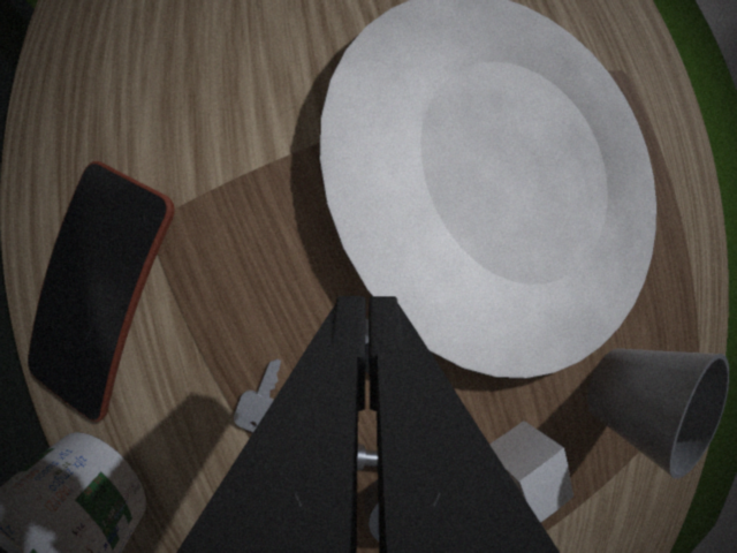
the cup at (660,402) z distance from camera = 13.7 cm
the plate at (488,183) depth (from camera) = 18.3 cm
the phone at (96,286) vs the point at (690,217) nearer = the phone at (96,286)
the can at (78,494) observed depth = 10.1 cm
